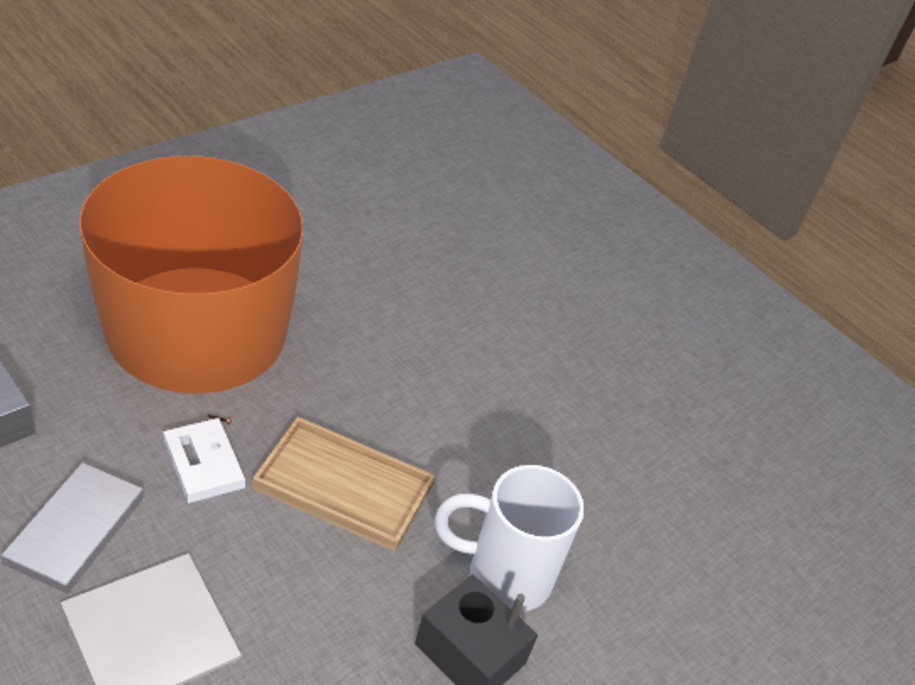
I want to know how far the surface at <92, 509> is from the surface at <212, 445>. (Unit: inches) 4.3
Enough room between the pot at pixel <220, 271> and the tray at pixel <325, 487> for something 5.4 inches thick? No
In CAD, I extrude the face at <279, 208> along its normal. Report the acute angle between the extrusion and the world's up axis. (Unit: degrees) 88
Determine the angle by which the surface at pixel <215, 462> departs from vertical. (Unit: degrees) 90
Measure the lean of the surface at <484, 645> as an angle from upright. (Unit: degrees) 90
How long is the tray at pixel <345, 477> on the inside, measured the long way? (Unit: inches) 4.8
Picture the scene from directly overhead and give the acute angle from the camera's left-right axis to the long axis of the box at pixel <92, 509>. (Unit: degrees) 68
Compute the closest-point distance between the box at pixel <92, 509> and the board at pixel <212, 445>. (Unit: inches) 1.2
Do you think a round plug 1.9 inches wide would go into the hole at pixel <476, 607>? No
